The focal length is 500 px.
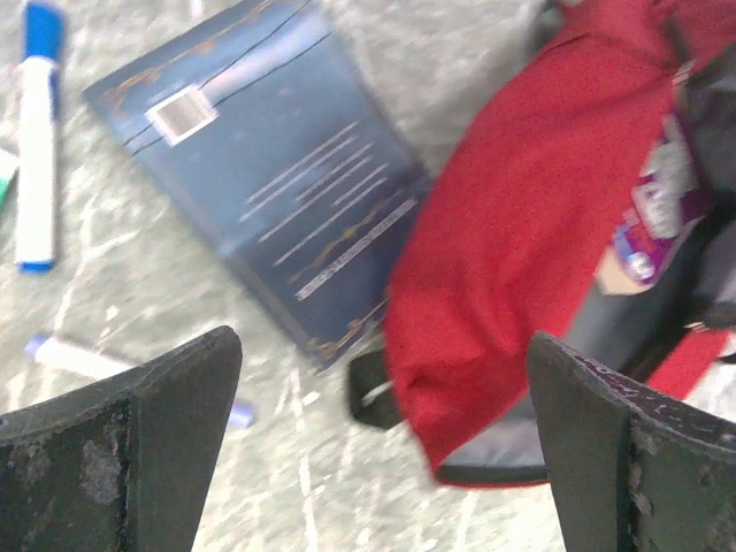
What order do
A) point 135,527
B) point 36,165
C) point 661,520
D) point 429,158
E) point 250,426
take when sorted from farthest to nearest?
point 429,158 > point 250,426 > point 36,165 > point 135,527 > point 661,520

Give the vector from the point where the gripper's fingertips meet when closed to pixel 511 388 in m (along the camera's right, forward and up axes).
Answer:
(0.072, 0.111, -0.042)

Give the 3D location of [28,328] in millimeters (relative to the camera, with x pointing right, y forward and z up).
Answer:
(-180, 274, -28)

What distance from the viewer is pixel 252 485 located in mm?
310

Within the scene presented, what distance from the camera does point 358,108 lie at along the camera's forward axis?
0.330 meters

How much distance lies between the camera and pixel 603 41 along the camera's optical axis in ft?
1.022

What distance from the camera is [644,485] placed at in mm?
74

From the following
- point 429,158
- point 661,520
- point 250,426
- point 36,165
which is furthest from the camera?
point 429,158

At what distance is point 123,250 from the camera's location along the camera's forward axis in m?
0.295

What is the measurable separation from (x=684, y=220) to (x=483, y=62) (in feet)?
0.694

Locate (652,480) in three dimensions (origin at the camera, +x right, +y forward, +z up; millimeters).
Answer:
(43, 71, -31)

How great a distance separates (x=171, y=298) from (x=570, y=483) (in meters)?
0.256

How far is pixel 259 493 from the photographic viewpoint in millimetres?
312

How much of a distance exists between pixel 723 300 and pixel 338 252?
0.947 ft

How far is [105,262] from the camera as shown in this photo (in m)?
0.291

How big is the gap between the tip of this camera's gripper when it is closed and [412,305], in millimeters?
139

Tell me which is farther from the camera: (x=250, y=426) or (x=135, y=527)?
(x=250, y=426)

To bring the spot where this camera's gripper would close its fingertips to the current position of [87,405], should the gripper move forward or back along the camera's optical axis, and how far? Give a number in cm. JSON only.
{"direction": "back", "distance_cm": 6.0}

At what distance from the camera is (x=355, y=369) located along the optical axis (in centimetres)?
33.7

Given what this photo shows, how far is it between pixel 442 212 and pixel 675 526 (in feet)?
0.766

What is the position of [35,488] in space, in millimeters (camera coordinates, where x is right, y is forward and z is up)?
(-44, 69, -28)

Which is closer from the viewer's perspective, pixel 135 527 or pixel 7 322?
pixel 135 527

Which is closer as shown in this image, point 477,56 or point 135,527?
point 135,527

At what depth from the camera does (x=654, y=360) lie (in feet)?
1.321

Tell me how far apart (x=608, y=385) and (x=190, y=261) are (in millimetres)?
265

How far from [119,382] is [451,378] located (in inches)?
8.24

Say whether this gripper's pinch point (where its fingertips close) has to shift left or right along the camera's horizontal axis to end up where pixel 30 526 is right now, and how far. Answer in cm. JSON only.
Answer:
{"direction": "left", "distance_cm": 4.9}
